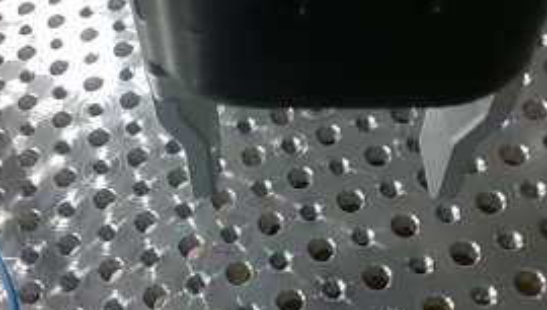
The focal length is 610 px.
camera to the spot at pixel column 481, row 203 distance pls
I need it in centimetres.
Estimated at 20.7 cm.
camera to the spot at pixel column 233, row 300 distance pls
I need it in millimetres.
Somewhere near 197 mm.
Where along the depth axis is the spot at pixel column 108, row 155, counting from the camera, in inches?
Approximately 9.3 in.
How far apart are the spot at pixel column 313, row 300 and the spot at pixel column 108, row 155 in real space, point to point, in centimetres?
~9.9 cm
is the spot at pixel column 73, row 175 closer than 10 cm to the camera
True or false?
false
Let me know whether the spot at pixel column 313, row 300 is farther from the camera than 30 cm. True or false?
false
